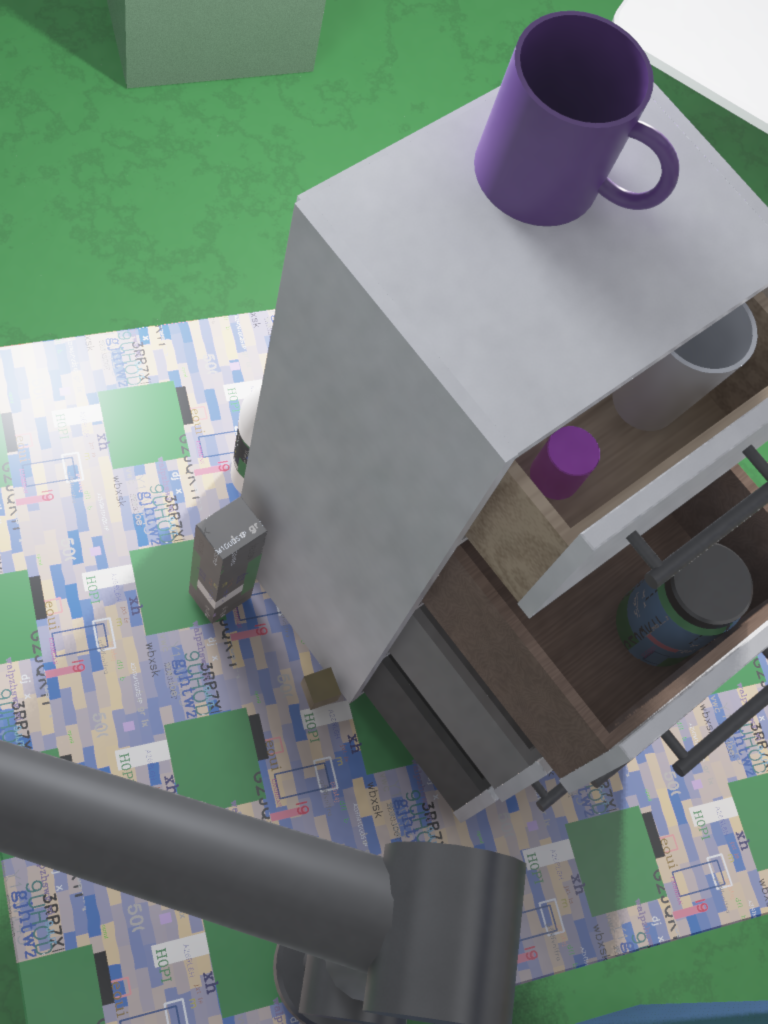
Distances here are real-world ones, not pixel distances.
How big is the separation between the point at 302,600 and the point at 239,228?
1335 mm

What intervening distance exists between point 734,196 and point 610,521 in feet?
0.774

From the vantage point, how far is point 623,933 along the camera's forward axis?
1.194 metres

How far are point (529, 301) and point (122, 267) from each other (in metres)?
1.660

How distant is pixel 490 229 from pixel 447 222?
2.6 cm

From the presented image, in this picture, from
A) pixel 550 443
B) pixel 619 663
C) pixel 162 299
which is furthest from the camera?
pixel 162 299

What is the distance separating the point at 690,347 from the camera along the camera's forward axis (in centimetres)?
86.0

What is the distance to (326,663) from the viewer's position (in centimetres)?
121.7

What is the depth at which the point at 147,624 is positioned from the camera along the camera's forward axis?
1223 mm

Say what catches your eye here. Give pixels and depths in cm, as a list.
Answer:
- cylinder (565, 462): 81.6 cm
- block (320, 688): 120.1 cm

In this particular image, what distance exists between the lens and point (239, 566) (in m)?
1.117

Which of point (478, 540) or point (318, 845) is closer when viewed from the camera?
point (318, 845)

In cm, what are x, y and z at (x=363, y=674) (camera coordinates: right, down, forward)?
(-1.8, 14.4, 113.7)

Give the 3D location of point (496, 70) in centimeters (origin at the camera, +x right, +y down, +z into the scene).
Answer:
(22.7, -89.0, 258.4)

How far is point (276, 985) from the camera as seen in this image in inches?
43.88

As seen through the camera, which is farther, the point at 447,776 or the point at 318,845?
the point at 447,776

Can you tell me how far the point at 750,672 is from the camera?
1.313 meters

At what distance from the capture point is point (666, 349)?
2.438 ft
